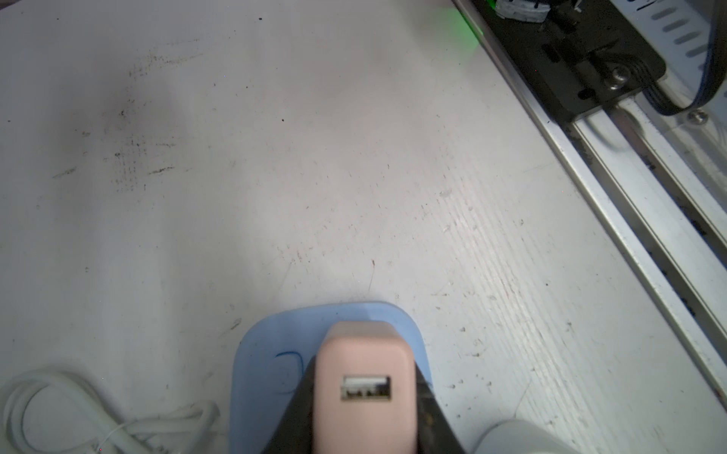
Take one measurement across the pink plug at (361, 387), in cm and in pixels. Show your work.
True size ≈ 2.7 cm
Edge pixels: (314, 387), (415, 387)
Size in pixels = 415 - 314 = 101 px
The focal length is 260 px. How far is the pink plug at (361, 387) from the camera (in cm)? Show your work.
Depth = focal length * true size / size in pixels = 260 * 2.7 / 101 = 7.0 cm
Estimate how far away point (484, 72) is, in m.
0.185
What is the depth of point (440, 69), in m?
0.189
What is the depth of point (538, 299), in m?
0.146
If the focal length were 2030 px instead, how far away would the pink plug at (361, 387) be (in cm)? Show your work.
Depth = focal length * true size / size in pixels = 2030 * 2.7 / 101 = 54.3 cm
